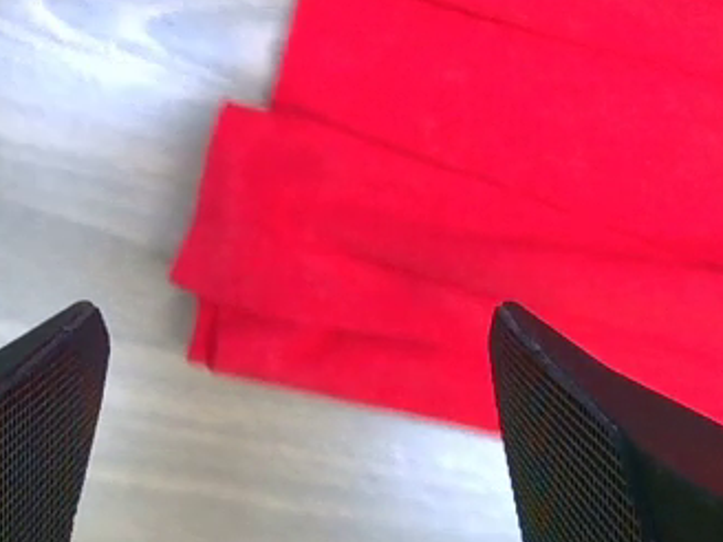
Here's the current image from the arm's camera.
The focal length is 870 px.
**Question:** distance from fingertips to the red cloth near <660, 51> in inches? Leave out the unit.
**Answer:** 6.5

